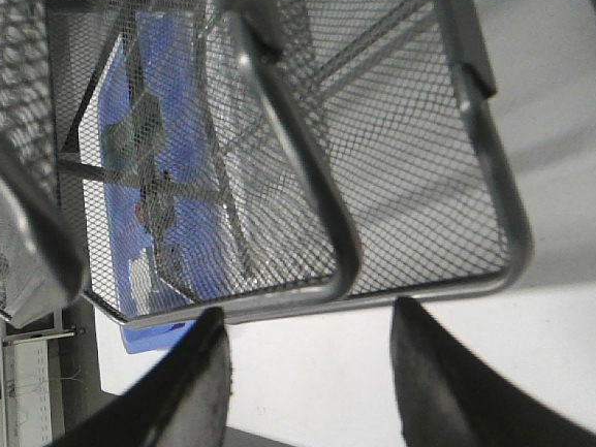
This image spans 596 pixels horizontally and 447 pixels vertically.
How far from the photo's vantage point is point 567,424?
0.219 feet

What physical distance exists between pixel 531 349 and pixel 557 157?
7.1cm

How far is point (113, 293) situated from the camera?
297 millimetres

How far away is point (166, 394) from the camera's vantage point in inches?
3.12

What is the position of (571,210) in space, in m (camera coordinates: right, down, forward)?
(0.094, -0.005, 0.175)

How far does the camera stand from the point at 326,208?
9.8 cm

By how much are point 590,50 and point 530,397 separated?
138 mm

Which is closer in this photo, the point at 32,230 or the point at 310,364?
the point at 32,230

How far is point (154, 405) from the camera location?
7.6cm

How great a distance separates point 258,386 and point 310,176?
311 millimetres

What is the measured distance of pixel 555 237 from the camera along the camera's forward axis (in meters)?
0.180

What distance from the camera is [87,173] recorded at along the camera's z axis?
1.018ft

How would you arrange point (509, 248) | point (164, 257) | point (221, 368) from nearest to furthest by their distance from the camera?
point (221, 368) < point (509, 248) < point (164, 257)

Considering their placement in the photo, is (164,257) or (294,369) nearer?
(164,257)

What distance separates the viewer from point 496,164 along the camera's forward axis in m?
0.124

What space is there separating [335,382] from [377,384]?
0.038m

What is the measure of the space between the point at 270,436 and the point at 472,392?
0.320m

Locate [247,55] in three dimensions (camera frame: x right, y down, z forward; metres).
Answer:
(-0.009, -0.029, 0.087)

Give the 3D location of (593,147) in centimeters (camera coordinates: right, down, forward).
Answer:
(9.7, -2.5, 16.7)

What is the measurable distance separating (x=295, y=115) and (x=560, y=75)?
126 mm

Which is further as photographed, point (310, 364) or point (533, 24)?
point (310, 364)

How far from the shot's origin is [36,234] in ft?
0.250

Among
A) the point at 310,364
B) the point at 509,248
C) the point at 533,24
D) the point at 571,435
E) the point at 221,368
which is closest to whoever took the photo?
the point at 571,435
